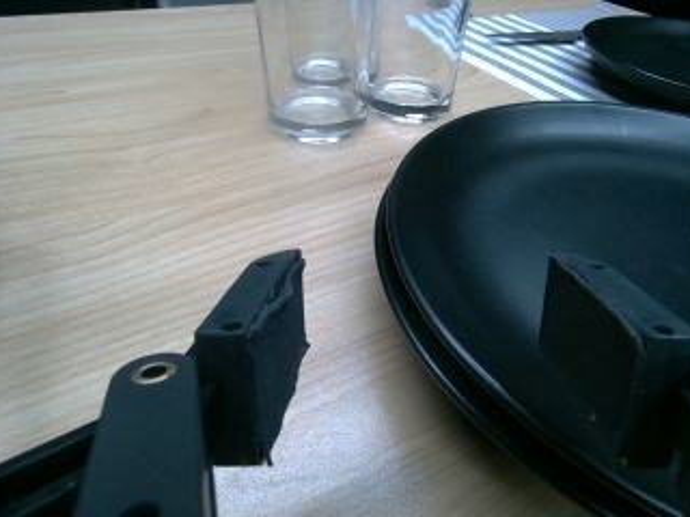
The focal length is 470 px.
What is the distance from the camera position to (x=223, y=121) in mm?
279

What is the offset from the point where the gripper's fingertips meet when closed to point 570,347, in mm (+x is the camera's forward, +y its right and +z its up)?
(-29, 23, -9)

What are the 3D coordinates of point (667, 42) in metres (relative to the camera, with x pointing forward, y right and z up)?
(0.395, 0.288, 0.194)

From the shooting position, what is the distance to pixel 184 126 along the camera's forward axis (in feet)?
0.898

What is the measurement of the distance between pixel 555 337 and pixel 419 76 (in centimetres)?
21.3

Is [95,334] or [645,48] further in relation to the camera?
[645,48]

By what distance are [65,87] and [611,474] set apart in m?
0.351

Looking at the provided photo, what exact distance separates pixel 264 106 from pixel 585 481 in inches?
10.62

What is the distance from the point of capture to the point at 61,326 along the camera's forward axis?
162mm

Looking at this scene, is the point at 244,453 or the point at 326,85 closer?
the point at 244,453

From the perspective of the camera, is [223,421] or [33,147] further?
[33,147]

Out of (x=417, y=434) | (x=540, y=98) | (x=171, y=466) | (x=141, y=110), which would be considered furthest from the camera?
(x=540, y=98)

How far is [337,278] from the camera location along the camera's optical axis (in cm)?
18.2

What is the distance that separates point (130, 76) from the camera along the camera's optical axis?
0.327 meters

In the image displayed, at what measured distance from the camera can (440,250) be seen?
154 mm

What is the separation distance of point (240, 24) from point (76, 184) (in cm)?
26.8

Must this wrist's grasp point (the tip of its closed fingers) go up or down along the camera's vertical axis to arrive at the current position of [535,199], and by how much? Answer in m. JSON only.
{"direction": "up", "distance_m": 0.033}

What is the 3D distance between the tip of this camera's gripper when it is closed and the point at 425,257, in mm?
32

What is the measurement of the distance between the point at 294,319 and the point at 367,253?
106 mm

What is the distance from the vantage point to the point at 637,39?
39.3 centimetres

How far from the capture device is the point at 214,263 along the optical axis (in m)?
0.187

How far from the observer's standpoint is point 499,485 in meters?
0.122

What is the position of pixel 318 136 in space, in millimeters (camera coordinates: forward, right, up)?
(258, -14, 66)

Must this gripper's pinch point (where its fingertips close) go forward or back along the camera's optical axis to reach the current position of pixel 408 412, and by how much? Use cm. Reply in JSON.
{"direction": "forward", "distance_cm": 2.7}

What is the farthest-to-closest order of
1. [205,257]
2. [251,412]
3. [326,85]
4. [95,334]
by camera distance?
1. [326,85]
2. [205,257]
3. [95,334]
4. [251,412]

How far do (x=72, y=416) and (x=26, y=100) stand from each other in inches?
9.26

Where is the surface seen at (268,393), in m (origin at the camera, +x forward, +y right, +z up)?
(0.077, -0.012, -0.022)
